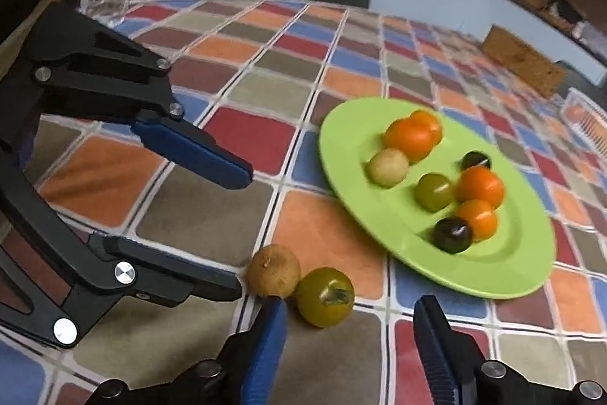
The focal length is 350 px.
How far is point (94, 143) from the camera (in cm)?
18.5
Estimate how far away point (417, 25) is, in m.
0.785
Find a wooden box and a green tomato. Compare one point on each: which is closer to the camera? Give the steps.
Wooden box: pixel (524, 60), depth ≈ 80.3 cm
Green tomato: pixel (324, 296), depth ≈ 15.1 cm
Comparison: 15.1 < 80.3
Closer: green tomato
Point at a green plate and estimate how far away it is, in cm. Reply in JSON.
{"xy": [513, 267], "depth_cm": 22.6}
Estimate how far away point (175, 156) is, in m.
0.133
